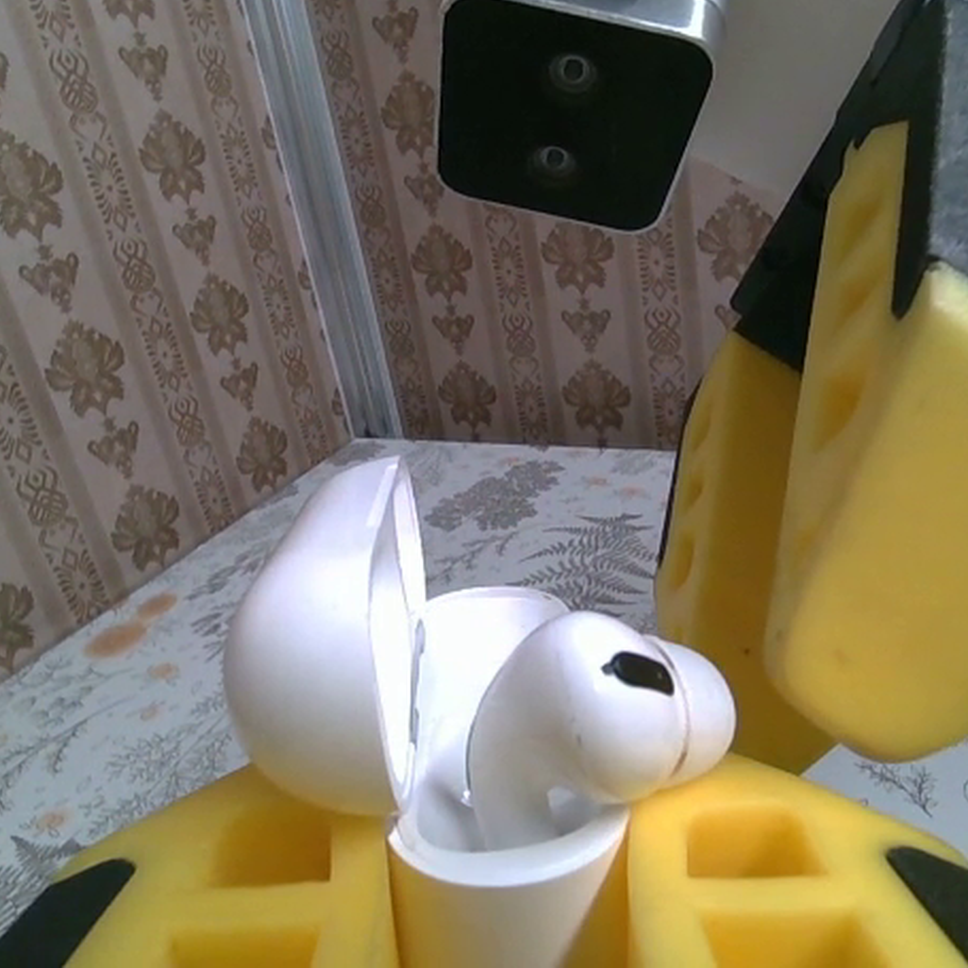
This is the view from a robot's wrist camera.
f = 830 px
Estimate the true distance between the lid located at (324, 639) and the earbud located at (598, 711). (in m)
Answer:
0.022
how wide the earbud is (m)?
Answer:
0.015
i need the depth for the earbud
(in m)
Answer:
0.065
Tell me how long the earbud is, end to end. (in m)
Answer:
0.023
